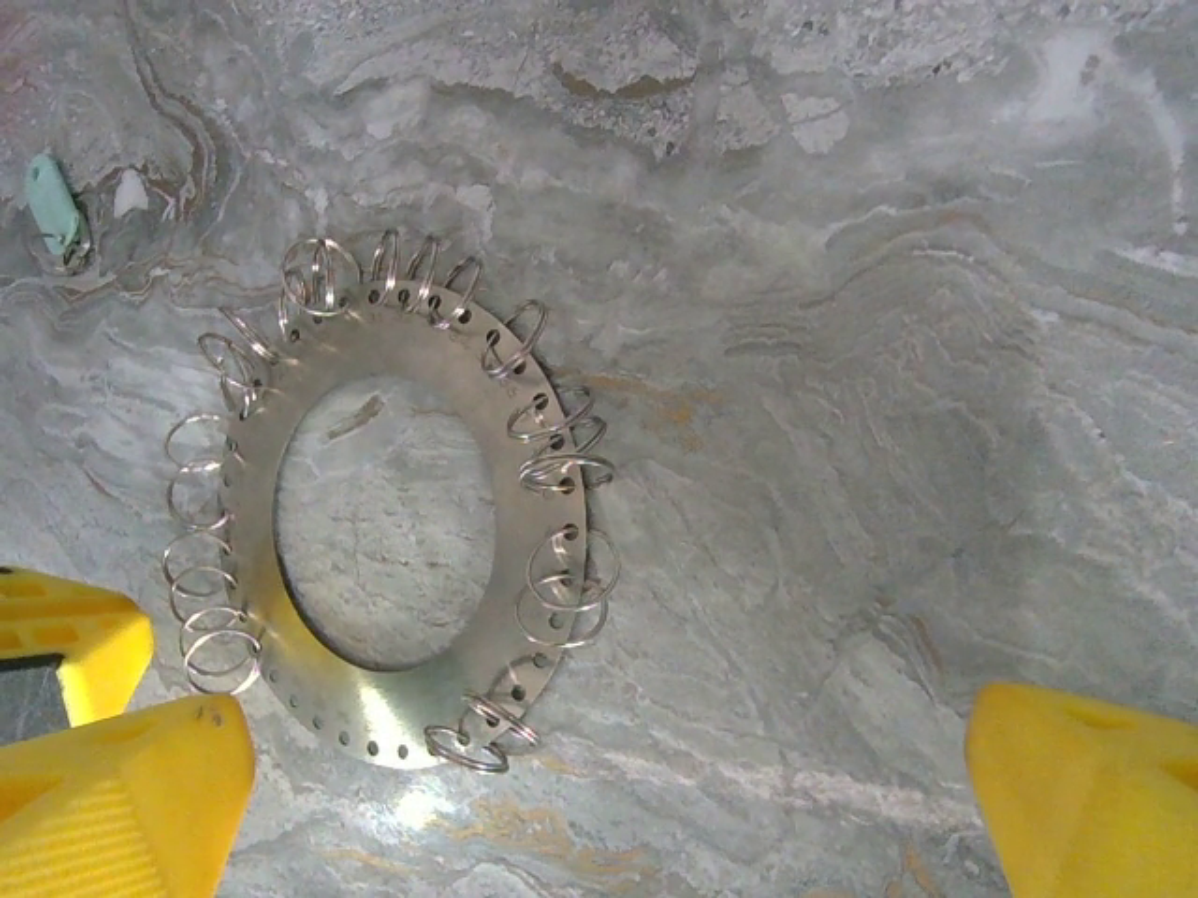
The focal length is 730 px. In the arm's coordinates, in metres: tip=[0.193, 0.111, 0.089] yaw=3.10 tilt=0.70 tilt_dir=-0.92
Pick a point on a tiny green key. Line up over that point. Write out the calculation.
Tiny green key: at (55, 208)
Spot straight below the gripper: (772, 631)
Error right in the picture: about -0.280 m
Error up in the picture: about 0.152 m
Picture right, in the arm's axes = (cos(yaw), sin(yaw)) = (cos(3.10), sin(3.10)) = (-0.999, 0.042)
Picture up, in the arm's axes = (-sin(yaw), cos(yaw)) = (-0.042, -0.999)
Move = error right * picture right + error up * picture up = -0.280 * (-0.999, 0.042) + 0.152 * (-0.042, -0.999) = (0.273, -0.164) m
New position = tip + move = (0.193, 0.111) + (0.273, -0.164) = (0.466, -0.053) m
Distance to move = sqrt(0.273^2 + (-0.164)^2) = 0.318 m
Already lined up (within 0.02 m)? 0.318 >= 0.02, so no
